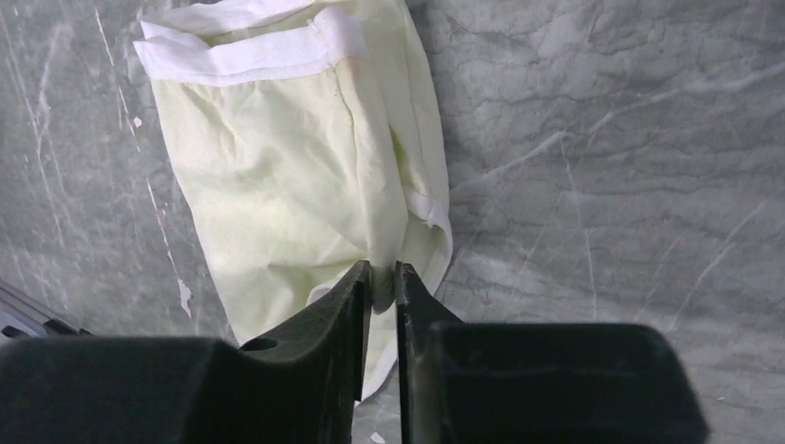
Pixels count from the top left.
<question>fingertips to the cloth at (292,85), forward component along the tool axis only? Use cm.</question>
<answer>~4.8 cm</answer>
<question>Sideways distance, fingertips to the cloth? Use cm.</question>
<answer>left by 3.3 cm</answer>
